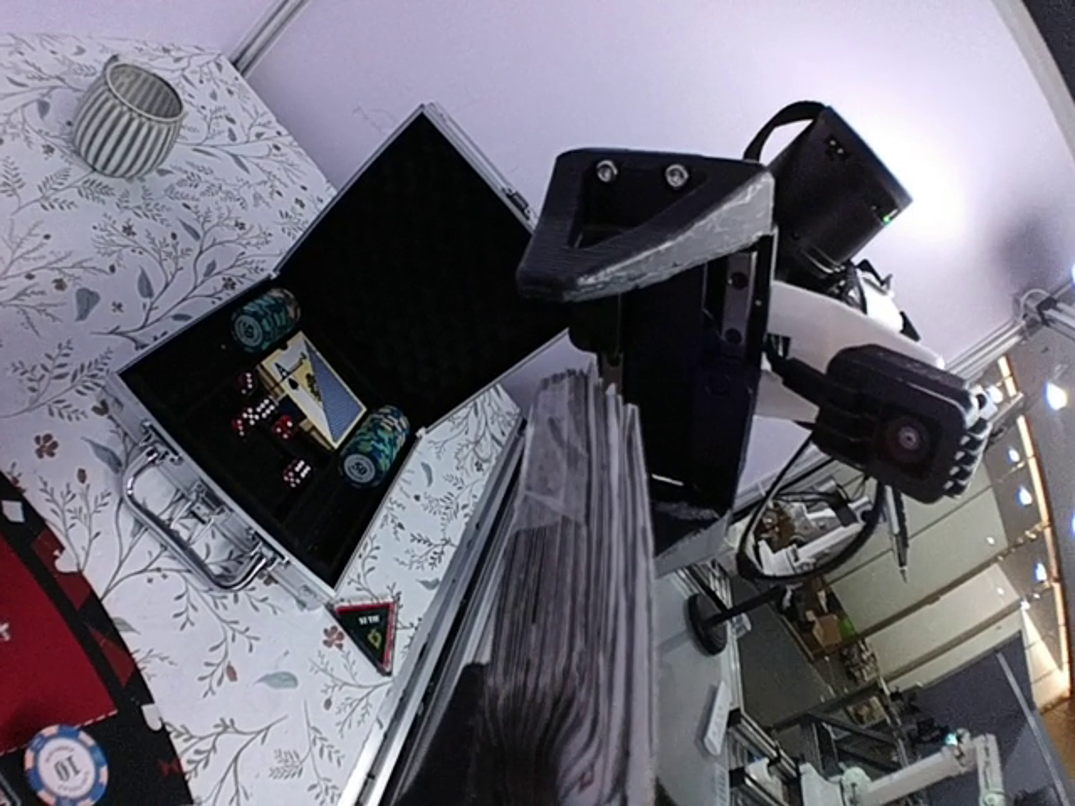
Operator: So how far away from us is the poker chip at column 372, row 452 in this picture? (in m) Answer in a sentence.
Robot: Along the camera's viewing axis, the poker chip at column 372, row 452 is 0.434 meters out.
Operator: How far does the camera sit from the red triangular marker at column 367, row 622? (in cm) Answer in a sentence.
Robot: In camera coordinates, the red triangular marker at column 367, row 622 has a depth of 38.2 centimeters.
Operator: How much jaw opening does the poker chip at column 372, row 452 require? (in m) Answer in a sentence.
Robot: The width of the poker chip at column 372, row 452 is 0.038 meters.
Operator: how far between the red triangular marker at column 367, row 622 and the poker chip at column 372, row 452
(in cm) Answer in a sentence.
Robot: The direct distance between the red triangular marker at column 367, row 622 and the poker chip at column 372, row 452 works out to 13.1 centimeters.
